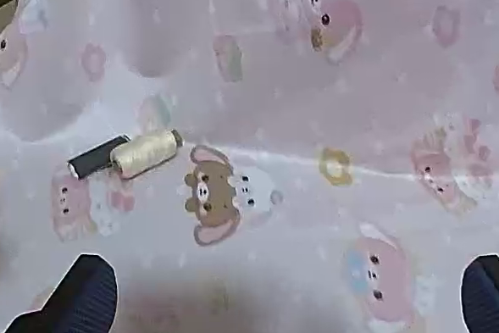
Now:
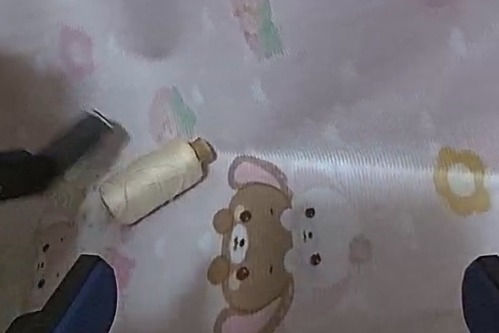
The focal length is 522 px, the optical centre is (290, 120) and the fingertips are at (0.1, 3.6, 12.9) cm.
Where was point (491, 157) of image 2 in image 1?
[353, 154]
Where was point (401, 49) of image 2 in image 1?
[309, 86]
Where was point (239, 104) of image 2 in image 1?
[205, 105]
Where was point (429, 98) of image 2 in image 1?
[318, 113]
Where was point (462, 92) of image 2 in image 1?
[338, 112]
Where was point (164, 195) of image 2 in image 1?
[153, 161]
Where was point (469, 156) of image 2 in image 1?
[340, 154]
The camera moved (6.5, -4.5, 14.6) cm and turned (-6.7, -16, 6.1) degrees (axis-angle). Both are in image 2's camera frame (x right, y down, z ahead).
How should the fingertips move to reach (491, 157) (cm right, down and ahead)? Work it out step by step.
Match in image 1: (353, 154)
Lens distortion: large, but it mostly cancels out here
Corrected for the turn = (353, 154) rotated by (6.7, 16, -6.1) degrees = (510, 77)
Disparity in y = 77 − 157 = -80 px
Pixels from centre = 77 − 120 = -43 px
Depth = (focal length × move down − pixels from centre × move ahead) / disparity = (522 × (-4.5) − (-43) × 14.6) / (-80) = (-2349 − (-627.8)) / (-80) = -1721.2 / (-80) = 21.5 cm
Right of the camera ≈ 8.8 cm
Down from the camera ≈ 1.6 cm
From the fingertips = (right, down, depth) − fingertips = (8.8, 1.6, 21.5) − (0.1, 3.6, 12.9) = (8.7, -2.0, 8.6) cm
Between the fingers? no
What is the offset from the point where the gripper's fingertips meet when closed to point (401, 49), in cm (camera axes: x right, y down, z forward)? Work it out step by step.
Match in image 1: (309, 86)
Lens distortion: small
Corrected for the turn = (309, 86) rotated by (6.7, 16, -6.1) degrees = (454, 10)
Disparity in x = 454 − 401 = 53 px
Pixels from centre = 454 − 290 = 164 px
Depth = (focal length × move right − pixels from centre × move ahead) / disparity = (522 × 6.5 − 164 × 14.6) / 53 = (3393 − 2394.4) / 53 = 998.6 / 53 = 18.8 cm
Right of the camera = (x − centre x) × depth / focal length = (401 − 290) × 18.8 / 522 = 4.0 cm
Down from the camera = (y − centre y) × depth / focal length = (49 − 120) × 18.8 / 522 = -2.6 cm
From the fingertips = (right, down, depth) − fingertips = (4.0, -2.6, 18.8) − (0.1, 3.6, 12.9) = (3.9, -6.2, 5.9) cm
Between the fingers? no
